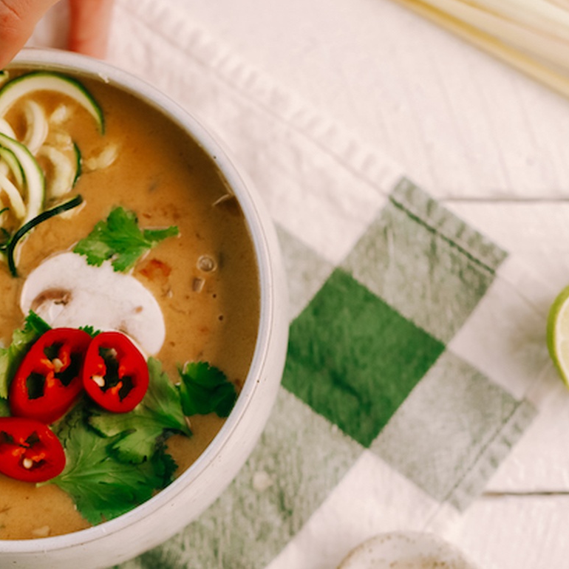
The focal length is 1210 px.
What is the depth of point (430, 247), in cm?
43.9
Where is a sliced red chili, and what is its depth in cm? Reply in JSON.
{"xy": [17, 447], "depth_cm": 33.8}
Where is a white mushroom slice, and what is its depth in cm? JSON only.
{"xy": [94, 299], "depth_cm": 35.5}
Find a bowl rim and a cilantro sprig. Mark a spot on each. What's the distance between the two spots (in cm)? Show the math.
Bowl rim: pixel (30, 63), depth ≈ 35.7 cm
Cilantro sprig: pixel (134, 441), depth ≈ 34.7 cm
Gap in the image plane ≈ 11.5 cm
Depth gap = 35.7 - 34.7 = 1.0 cm
Straight-line distance = √(gap in the image plane² + depth gap²) = √(11.5² + 1.0²) = 11.5 cm
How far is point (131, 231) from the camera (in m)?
0.356
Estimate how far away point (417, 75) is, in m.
0.460
